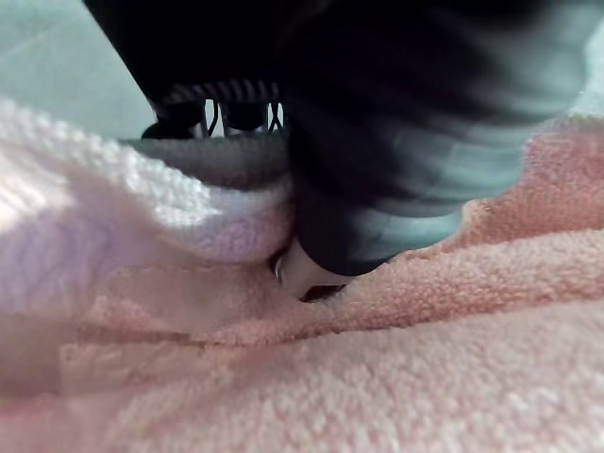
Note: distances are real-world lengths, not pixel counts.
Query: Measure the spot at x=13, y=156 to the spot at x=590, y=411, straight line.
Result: 0.219 m
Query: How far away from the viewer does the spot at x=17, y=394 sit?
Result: 0.116 m
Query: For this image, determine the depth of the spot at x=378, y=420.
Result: 0.101 m
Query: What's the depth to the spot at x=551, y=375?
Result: 0.109 m
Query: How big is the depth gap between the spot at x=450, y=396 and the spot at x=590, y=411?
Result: 0.024 m
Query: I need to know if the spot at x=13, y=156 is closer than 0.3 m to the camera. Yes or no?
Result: yes
